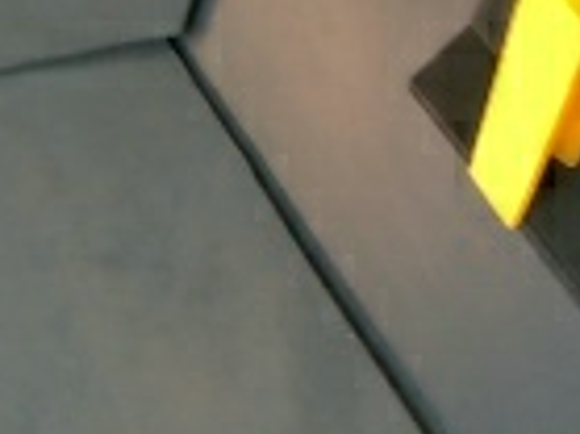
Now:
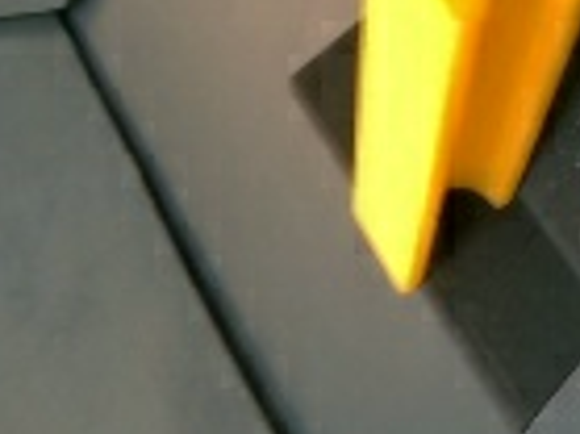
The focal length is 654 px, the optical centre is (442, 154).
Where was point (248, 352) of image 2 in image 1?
[350, 305]
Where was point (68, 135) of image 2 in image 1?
[187, 139]
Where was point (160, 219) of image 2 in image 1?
[270, 203]
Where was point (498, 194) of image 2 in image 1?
[571, 155]
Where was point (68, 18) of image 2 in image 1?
[179, 44]
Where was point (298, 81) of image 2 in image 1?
[415, 81]
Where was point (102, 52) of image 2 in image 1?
[210, 69]
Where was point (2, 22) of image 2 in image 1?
[120, 48]
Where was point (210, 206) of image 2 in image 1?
[315, 189]
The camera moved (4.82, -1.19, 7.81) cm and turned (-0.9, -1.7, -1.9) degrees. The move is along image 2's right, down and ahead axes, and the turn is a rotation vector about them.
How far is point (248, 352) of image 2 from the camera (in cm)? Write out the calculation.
Match in image 1: (350, 305)
Lens distortion: small, but non-square pixels can throw off triangulation
Estimated depth: about 31.2 cm
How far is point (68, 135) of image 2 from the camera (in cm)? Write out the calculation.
Match in image 1: (187, 139)
Lens distortion: small
Corrected for the turn = (187, 139) rotated by (0.9, 1.7, 1.9) degrees = (210, 121)
Disparity in x = 210 - 68 = 142 px
Pixels from centre = 210 - 442 = -232 px
Depth = (focal length * move right - pixels from centre * move ahead) / disparity = (654 * 4.82 - (-232) * 7.81) / 142 = (3152.28 - (-1811.92)) / 142 = 4964.2 / 142 = 35.0 cm
